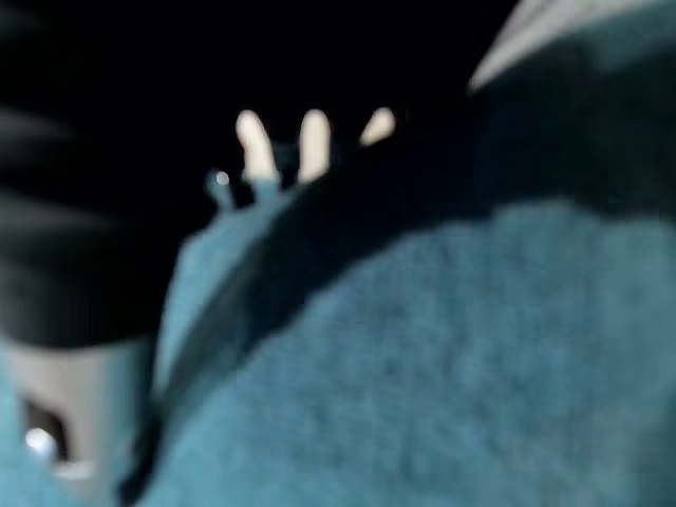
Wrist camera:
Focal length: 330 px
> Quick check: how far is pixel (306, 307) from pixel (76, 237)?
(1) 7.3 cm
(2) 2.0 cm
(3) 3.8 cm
3
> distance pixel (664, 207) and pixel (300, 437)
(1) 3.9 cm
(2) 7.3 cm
2
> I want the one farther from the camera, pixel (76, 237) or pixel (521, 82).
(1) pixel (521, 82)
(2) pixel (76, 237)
1
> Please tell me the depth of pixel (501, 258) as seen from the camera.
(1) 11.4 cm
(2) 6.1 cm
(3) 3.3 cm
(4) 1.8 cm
2
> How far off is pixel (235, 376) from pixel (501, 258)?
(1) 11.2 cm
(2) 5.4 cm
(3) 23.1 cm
2
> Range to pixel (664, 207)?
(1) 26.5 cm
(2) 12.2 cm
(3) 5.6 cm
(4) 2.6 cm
3
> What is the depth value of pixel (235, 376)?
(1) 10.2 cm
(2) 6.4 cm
2
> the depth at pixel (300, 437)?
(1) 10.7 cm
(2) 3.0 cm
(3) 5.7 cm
3
